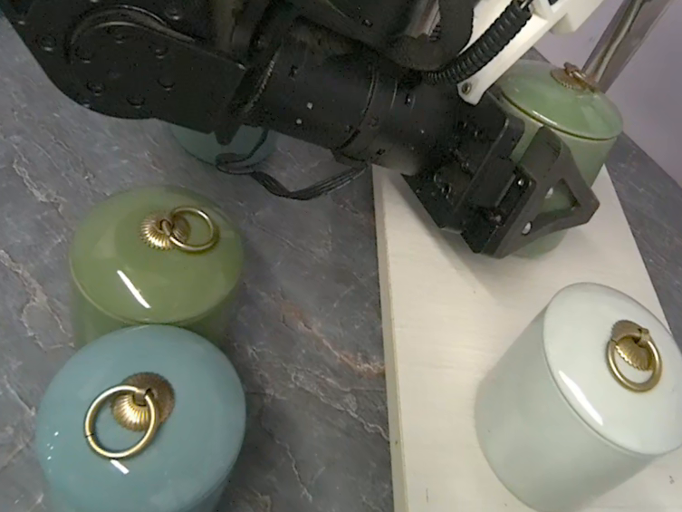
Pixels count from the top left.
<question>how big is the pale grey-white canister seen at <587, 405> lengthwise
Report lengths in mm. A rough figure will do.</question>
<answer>102 mm</answer>
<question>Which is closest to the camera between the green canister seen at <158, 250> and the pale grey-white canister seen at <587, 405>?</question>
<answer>The pale grey-white canister</answer>
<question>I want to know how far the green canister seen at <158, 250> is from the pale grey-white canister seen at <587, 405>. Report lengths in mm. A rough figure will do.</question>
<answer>197 mm</answer>
